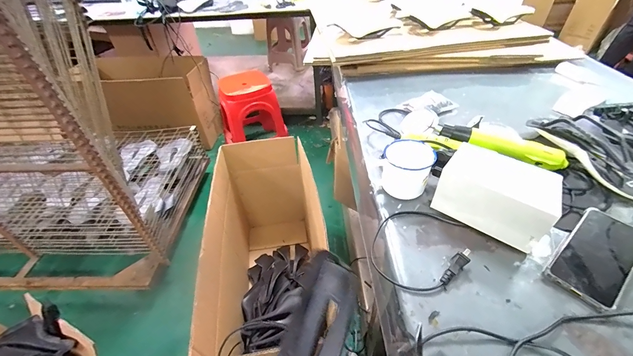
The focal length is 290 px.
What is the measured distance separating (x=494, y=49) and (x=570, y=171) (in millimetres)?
531

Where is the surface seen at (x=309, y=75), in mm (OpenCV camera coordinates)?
(-56, -872, 2462)

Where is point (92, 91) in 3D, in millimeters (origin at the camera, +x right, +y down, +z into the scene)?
(-755, -290, 970)

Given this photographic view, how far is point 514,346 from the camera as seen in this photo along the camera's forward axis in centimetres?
34.7

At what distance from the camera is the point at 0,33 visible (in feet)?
2.135

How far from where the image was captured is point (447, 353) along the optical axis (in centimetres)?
34.9

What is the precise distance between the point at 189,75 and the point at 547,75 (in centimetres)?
174.0

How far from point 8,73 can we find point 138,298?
961 mm

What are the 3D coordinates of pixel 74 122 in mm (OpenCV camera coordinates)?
(-698, -159, 830)

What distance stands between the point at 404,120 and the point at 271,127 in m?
1.713

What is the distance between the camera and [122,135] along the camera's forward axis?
1.683m

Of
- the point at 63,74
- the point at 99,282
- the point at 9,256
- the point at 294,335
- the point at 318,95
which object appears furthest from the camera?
the point at 318,95

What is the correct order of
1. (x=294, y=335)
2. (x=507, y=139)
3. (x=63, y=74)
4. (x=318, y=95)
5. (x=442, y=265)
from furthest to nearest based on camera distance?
(x=318, y=95)
(x=63, y=74)
(x=507, y=139)
(x=442, y=265)
(x=294, y=335)

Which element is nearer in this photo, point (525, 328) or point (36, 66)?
point (525, 328)

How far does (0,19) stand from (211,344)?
3.079 ft

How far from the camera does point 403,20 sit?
3.570 ft

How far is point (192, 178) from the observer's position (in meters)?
1.616

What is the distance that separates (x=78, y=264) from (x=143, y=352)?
0.643 m

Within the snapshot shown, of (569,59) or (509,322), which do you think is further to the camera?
(569,59)

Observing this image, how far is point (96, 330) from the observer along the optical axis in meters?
1.193

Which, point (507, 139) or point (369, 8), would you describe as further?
point (369, 8)

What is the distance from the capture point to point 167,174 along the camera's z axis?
1.405 meters

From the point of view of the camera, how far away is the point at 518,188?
0.422m
